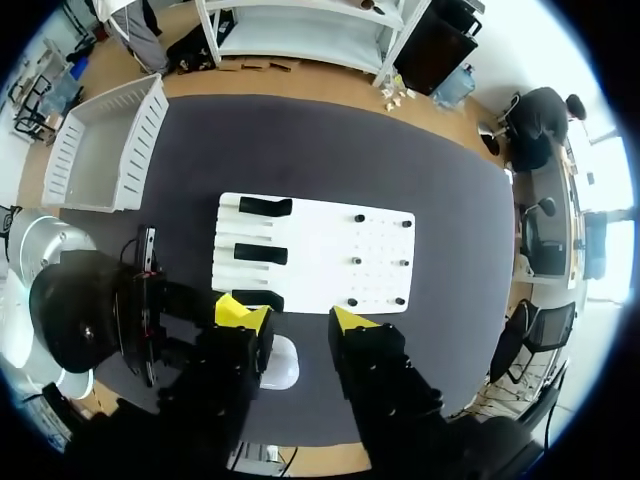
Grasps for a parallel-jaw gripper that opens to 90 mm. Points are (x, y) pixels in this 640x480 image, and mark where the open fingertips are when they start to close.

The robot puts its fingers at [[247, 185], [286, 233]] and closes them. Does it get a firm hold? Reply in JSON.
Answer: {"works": false, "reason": "slips"}

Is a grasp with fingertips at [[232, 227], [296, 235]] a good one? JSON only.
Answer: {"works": false, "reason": "misses"}

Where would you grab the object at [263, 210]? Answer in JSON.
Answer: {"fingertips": [[264, 224], [268, 193]]}

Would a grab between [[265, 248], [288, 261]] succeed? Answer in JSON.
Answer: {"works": false, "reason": "finger_hits_object"}

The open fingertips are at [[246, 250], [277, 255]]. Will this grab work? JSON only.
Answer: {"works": false, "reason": "too_narrow"}

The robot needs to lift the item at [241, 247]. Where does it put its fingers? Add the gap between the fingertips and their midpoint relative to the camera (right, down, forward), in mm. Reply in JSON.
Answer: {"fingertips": [[260, 269], [263, 237]], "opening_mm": 42, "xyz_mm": [-60, 26, 273]}

